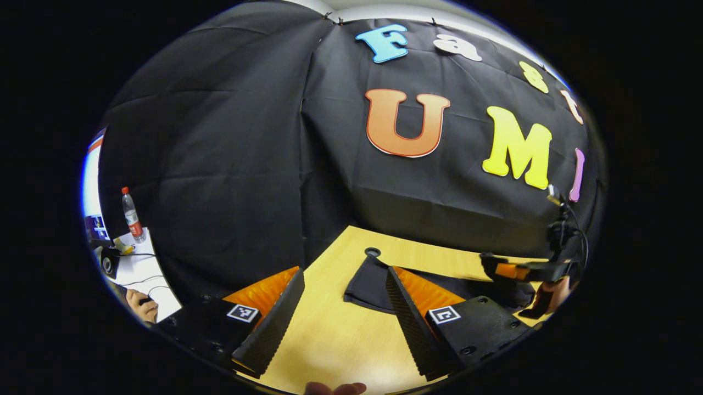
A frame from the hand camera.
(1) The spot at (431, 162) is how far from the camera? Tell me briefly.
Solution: Approximately 20.6 in.
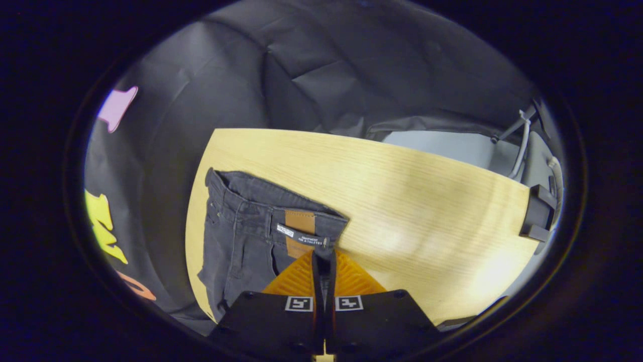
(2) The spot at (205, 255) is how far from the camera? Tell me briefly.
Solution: Approximately 10.5 in.
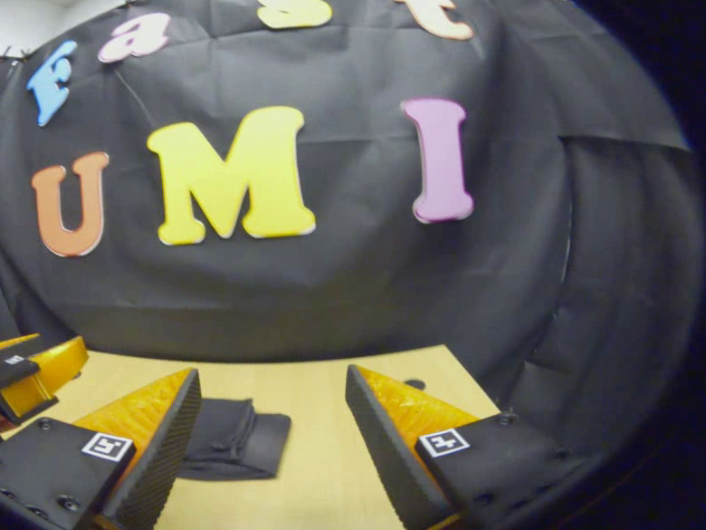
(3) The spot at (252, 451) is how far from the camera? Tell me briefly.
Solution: Approximately 13.7 in.
